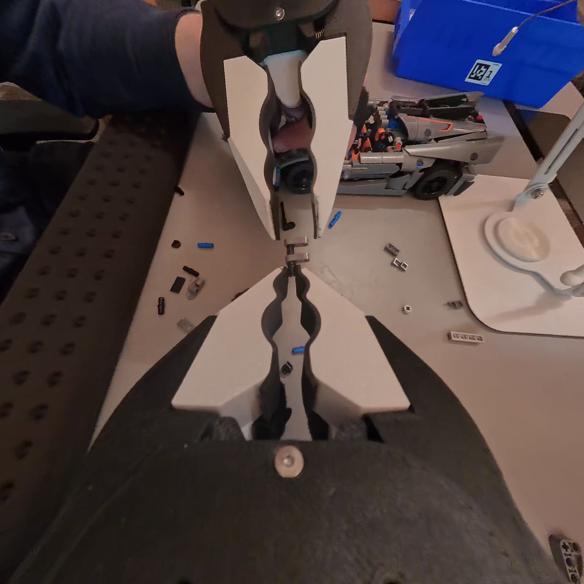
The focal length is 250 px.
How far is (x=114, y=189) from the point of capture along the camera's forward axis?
25.4cm

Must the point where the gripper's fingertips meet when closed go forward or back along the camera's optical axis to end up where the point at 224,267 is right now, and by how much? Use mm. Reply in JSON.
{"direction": "forward", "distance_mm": 99}

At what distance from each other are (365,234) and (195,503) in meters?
0.283

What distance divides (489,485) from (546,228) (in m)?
0.396

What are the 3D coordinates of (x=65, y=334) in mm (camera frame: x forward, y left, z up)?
(191, 177, -33)

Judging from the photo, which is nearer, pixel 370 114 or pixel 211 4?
pixel 211 4

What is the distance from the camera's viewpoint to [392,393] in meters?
0.067

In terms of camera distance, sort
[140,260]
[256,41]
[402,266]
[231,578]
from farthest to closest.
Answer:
[402,266] → [140,260] → [256,41] → [231,578]

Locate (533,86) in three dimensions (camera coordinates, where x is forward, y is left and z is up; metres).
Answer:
(0.410, -0.404, 0.344)

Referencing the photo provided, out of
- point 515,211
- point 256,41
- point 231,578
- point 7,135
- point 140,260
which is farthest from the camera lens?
point 7,135

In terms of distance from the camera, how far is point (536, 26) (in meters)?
0.348

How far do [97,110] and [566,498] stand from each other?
60.8 centimetres

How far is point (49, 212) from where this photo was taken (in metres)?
0.288

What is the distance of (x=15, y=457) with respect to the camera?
15.7cm

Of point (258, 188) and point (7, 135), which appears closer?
point (258, 188)

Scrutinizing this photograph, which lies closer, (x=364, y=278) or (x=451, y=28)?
(x=364, y=278)

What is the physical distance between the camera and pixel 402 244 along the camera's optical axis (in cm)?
28.3

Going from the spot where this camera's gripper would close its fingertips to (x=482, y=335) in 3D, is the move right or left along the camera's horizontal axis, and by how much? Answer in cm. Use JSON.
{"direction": "right", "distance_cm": 18.8}

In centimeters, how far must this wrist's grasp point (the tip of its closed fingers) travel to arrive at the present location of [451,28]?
49.9

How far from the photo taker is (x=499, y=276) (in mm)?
271

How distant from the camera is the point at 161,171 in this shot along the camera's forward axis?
10.83 inches

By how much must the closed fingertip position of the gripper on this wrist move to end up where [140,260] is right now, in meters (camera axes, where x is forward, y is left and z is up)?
(0.081, 0.145, 0.015)

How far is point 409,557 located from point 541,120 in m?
0.653

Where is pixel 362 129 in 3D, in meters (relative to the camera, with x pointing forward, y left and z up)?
(0.303, -0.087, 0.201)

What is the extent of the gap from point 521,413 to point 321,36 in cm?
31.8

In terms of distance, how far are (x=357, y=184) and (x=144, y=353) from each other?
0.286 metres

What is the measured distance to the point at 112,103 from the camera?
0.962 ft
